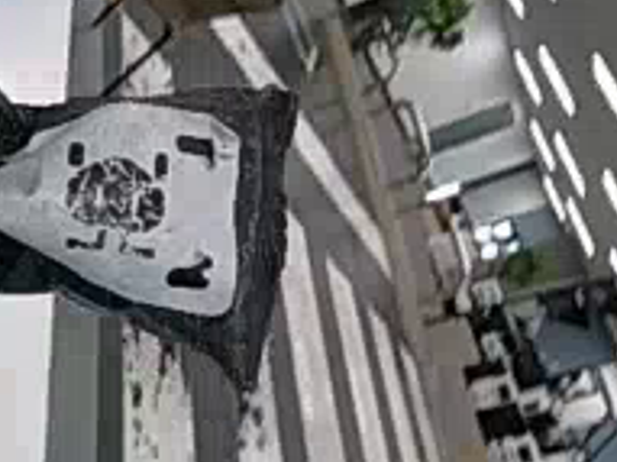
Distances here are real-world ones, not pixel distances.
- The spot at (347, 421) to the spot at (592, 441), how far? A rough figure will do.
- 4.4 metres
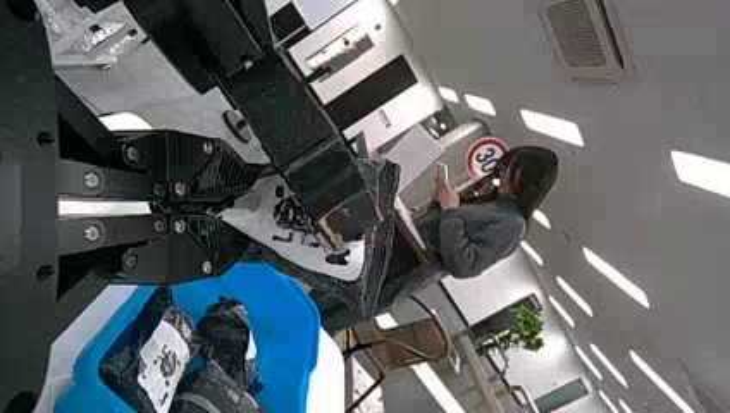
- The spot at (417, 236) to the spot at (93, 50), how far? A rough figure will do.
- 1.8 metres
